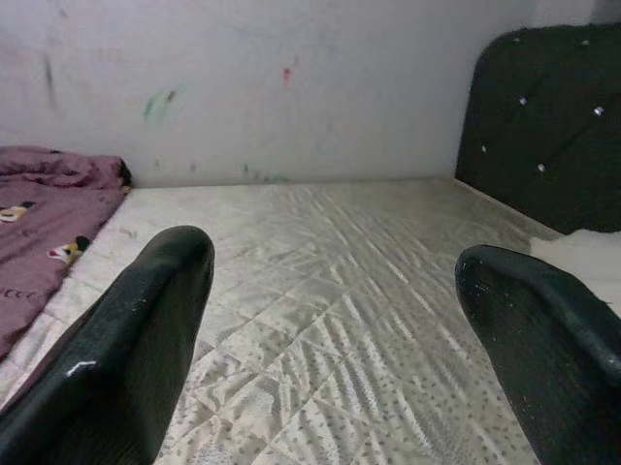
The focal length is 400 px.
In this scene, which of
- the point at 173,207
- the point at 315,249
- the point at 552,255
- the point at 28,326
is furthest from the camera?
the point at 173,207

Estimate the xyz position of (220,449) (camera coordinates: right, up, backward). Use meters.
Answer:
(-0.114, -0.265, -0.482)

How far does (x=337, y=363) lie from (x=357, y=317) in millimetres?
131

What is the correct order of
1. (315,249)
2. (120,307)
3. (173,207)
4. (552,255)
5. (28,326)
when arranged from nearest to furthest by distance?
1. (120,307)
2. (28,326)
3. (552,255)
4. (315,249)
5. (173,207)

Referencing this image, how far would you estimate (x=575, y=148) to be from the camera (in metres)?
1.064

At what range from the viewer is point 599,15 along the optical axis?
124.1cm

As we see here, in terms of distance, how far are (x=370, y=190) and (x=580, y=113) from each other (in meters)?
0.643

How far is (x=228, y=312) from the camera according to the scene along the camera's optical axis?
0.732 meters

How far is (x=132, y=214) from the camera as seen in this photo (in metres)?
1.122

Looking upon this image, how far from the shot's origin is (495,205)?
4.316 ft

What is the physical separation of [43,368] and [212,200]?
1229mm

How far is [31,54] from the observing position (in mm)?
1131

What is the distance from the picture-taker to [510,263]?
83 mm

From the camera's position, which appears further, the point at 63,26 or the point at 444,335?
the point at 63,26

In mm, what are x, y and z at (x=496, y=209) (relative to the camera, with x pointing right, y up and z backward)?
(591, 71, -1287)

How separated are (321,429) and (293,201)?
84.4 cm

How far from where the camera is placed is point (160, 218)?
1.104 meters

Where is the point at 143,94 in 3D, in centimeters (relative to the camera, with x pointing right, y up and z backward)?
(-53.6, 43.0, -123.9)

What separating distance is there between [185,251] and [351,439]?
0.490 metres

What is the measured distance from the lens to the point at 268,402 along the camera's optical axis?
1.801ft

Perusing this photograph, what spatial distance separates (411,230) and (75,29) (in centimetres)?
111.6

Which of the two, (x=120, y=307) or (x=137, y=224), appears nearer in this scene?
(x=120, y=307)
